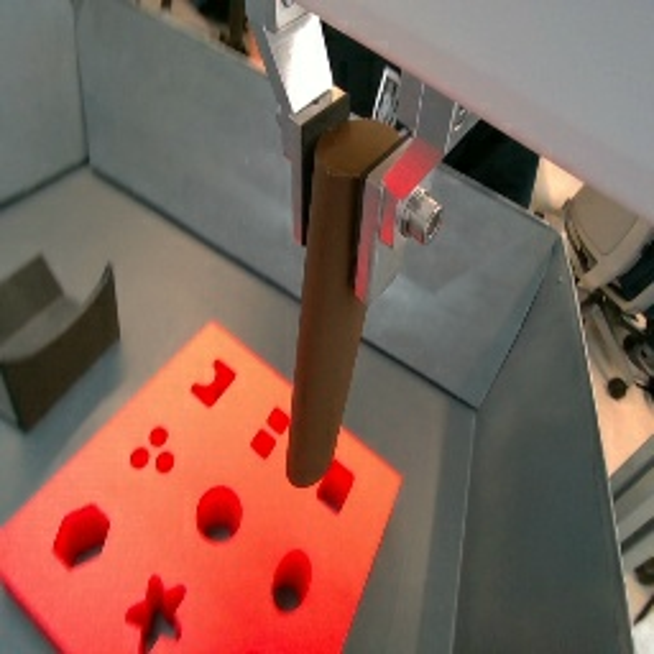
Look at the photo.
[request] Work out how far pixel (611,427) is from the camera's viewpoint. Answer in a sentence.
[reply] Seen from the camera, pixel (611,427) lies at a depth of 172.3 cm.
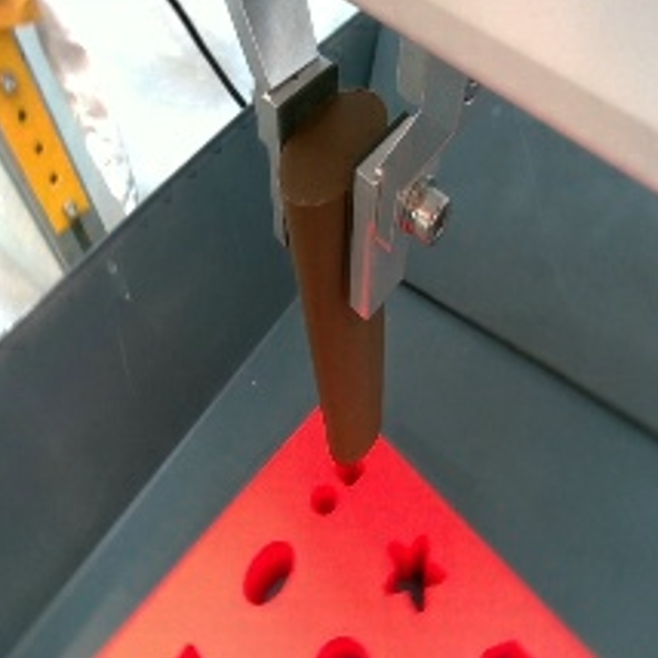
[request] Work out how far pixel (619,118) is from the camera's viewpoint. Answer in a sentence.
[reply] Seen from the camera, pixel (619,118) lies at a depth of 6.4 cm.
